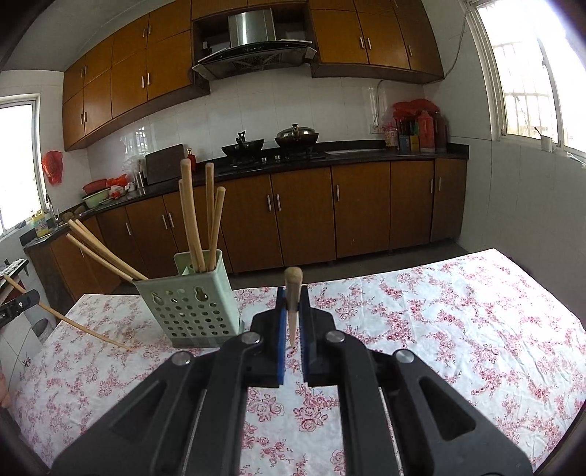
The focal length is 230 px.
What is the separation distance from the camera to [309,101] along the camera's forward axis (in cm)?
162.1

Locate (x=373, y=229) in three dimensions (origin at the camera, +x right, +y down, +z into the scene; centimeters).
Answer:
(56.5, -6.5, 150.4)

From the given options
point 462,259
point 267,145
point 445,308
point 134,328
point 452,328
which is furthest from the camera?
point 267,145

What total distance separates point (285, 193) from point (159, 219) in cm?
89.7

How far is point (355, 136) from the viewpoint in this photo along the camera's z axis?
1.757 m

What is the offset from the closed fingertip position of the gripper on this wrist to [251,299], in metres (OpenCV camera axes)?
(-0.078, 0.079, 0.284)

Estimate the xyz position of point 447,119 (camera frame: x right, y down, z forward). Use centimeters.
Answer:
(133.5, -102.3, 138.6)

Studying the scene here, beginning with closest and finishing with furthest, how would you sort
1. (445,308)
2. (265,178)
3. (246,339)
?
(246,339) < (445,308) < (265,178)

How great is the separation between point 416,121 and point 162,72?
204.3 centimetres

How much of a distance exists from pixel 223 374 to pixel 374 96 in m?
2.161

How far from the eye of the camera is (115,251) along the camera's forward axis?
146.8 centimetres

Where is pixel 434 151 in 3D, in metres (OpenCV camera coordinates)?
(1.134, -0.694, 1.430)

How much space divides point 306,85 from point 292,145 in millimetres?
659

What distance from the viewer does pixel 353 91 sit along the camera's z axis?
1.592m

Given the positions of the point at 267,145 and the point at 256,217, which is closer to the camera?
the point at 256,217

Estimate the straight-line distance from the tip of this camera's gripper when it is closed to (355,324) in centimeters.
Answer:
24.3

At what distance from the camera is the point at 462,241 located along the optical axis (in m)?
1.534

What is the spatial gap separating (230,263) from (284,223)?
1.601ft

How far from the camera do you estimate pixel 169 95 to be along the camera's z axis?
4.124 feet

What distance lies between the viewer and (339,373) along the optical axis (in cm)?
6.6

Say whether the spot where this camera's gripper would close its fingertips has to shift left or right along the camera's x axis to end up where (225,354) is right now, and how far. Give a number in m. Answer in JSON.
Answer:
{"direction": "left", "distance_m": 0.024}

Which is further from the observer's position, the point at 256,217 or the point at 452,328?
the point at 256,217

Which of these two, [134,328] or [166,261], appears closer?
[134,328]

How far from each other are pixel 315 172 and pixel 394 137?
0.923 metres

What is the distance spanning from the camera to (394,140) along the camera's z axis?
1658 mm

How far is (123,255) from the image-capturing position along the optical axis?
58.44 inches

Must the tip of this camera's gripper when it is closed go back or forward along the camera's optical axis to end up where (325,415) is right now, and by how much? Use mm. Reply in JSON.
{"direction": "forward", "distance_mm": 68}
